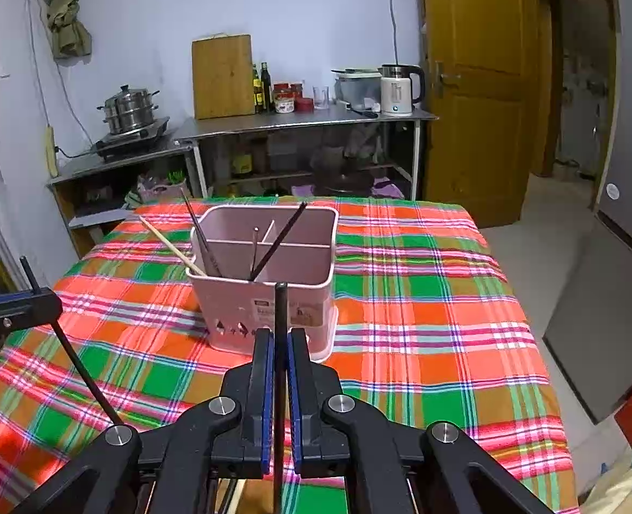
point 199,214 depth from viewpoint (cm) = 68.2
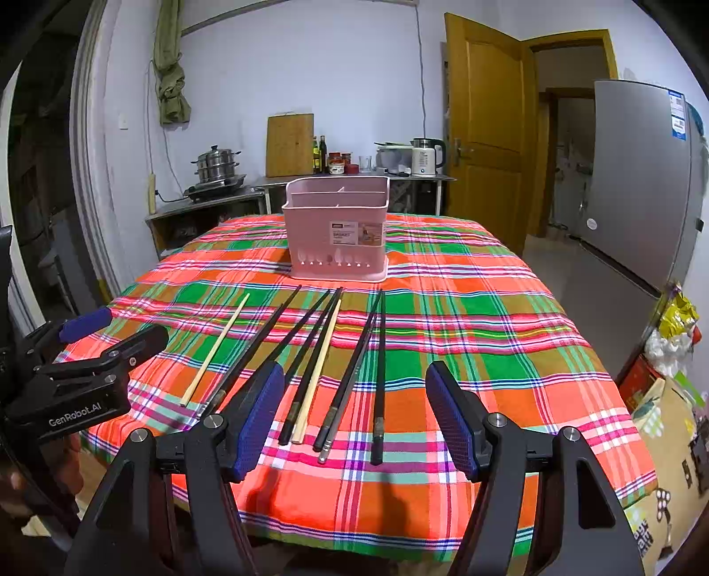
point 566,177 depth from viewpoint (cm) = 253.0
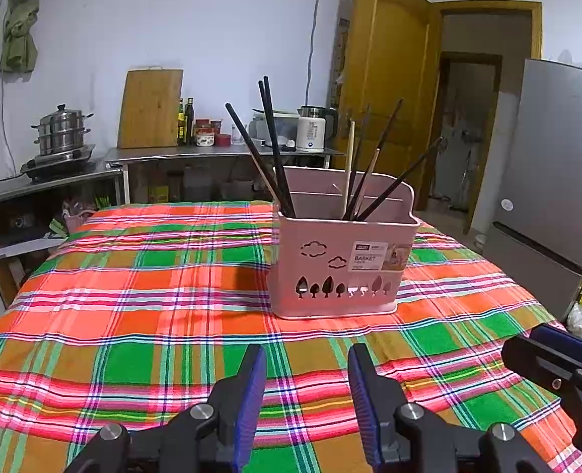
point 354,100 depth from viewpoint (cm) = 164.7
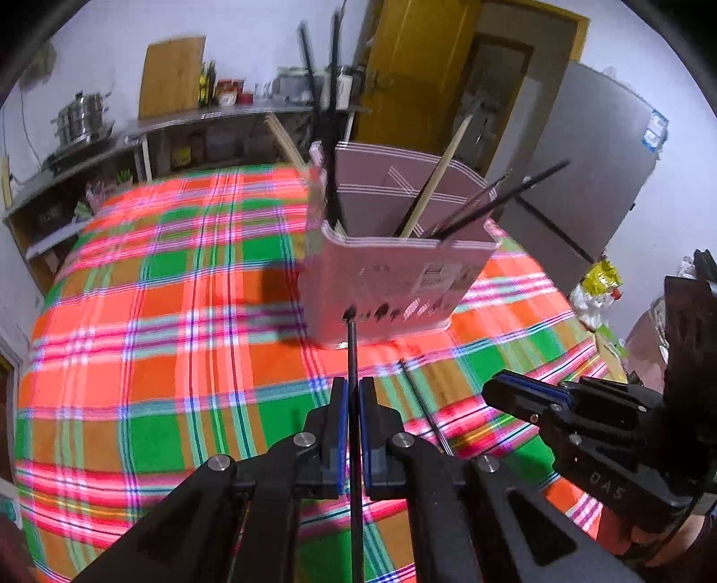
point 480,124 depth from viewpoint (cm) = 287.7
